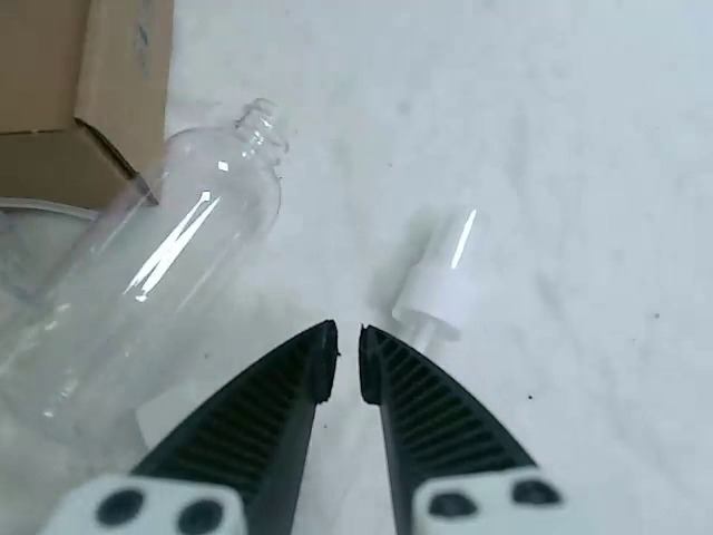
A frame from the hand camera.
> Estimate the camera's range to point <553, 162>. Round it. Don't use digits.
eight inches
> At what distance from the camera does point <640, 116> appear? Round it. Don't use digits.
eight inches
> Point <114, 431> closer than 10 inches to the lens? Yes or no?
yes
